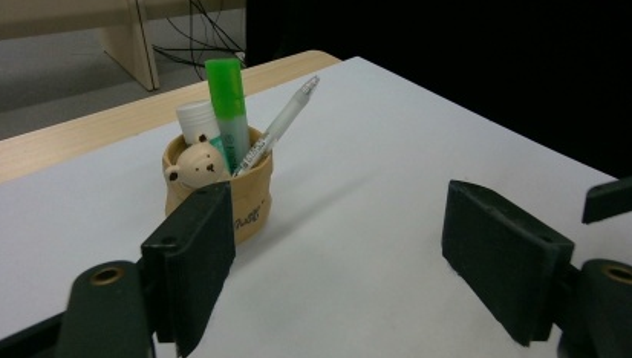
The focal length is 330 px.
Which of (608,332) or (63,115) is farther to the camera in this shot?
(63,115)

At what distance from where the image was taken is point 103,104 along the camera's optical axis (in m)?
1.540

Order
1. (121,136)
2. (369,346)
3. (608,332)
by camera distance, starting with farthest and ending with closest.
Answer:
(121,136)
(369,346)
(608,332)

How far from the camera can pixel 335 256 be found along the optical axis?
28.0 cm

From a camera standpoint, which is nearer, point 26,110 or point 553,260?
point 553,260

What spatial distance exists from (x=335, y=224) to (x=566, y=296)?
24.2 centimetres

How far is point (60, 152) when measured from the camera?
1.158 feet

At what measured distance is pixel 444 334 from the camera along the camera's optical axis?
0.244 meters

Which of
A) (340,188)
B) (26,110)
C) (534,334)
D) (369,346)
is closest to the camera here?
(534,334)

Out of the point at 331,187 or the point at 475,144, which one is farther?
the point at 475,144

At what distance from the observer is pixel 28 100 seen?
4.870 ft

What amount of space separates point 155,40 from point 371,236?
218.3 centimetres

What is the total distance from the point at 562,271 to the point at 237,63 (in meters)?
0.223

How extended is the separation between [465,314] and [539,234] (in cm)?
22.1

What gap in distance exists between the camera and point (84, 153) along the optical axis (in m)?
0.357

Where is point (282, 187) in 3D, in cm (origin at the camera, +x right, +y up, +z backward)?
(-3.3, -0.8, -33.2)

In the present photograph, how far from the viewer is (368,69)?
0.563 metres

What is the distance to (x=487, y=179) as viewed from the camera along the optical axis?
38.5 cm

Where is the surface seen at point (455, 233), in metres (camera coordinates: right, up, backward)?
(0.040, -0.015, -0.095)

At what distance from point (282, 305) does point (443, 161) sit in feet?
0.863

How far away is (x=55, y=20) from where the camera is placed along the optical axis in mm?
1263

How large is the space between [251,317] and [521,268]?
0.654 feet

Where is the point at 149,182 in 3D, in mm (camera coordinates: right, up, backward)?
(-157, -4, -312)
